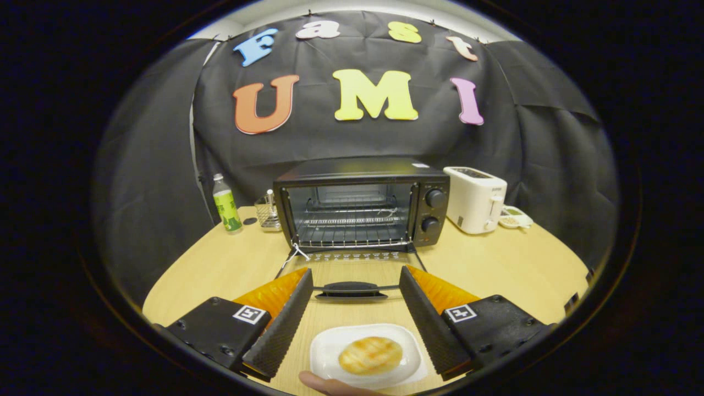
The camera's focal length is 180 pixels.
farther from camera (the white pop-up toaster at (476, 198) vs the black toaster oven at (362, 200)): The black toaster oven.
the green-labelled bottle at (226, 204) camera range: 41.9 cm.
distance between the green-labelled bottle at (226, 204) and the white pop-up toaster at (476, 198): 65.9 cm.
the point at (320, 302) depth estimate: 25.6 cm.
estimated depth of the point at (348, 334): 18.7 cm.
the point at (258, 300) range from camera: 8.5 cm.
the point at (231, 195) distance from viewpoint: 43.5 cm.
